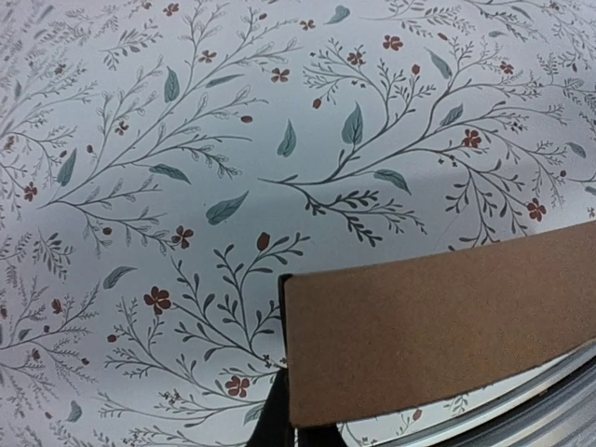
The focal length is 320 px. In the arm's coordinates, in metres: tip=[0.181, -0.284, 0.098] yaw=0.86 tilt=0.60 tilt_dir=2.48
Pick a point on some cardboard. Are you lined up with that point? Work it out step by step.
Cardboard: pixel (392, 337)
Spot straight below the gripper: (295, 383)
Gap right in the picture ≈ 0.025 m
Gap up in the picture ≈ 0.019 m
Picture right, in the arm's axes = (cos(yaw), sin(yaw)) = (cos(0.86), sin(0.86)) = (0.652, 0.758)
Picture up, in the arm's axes = (-sin(yaw), cos(yaw)) = (-0.758, 0.652)
Move = gap right * picture right + gap up * picture up = 0.025 * (0.652, 0.758) + 0.019 * (-0.758, 0.652) = (0.002, 0.031) m
Goal = tip + move = (0.181, -0.284) + (0.002, 0.031) = (0.183, -0.253) m
Length of the move = sqrt(0.002^2 + 0.031^2) = 0.031 m
Lined up (within 0.02 m)? 0.031 >= 0.02, so no
